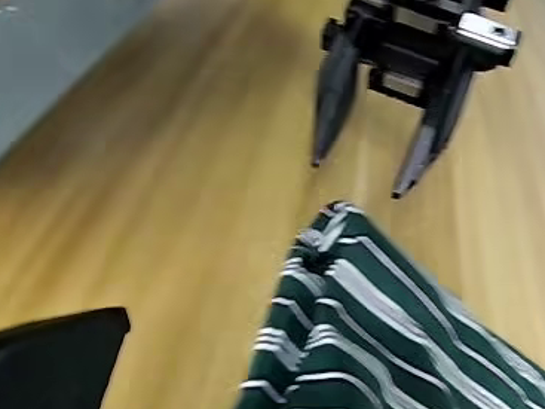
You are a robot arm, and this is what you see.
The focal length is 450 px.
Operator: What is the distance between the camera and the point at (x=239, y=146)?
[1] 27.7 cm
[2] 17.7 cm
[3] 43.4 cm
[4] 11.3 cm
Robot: [1]
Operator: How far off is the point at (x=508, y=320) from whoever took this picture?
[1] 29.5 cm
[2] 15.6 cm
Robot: [1]
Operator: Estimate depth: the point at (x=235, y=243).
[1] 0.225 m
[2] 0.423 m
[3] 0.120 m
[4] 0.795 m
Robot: [1]
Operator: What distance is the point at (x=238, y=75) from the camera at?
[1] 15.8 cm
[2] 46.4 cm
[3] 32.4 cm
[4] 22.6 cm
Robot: [3]
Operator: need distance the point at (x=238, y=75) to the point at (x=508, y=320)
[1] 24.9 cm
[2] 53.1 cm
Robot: [1]
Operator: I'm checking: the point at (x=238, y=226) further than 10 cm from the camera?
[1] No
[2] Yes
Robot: [2]
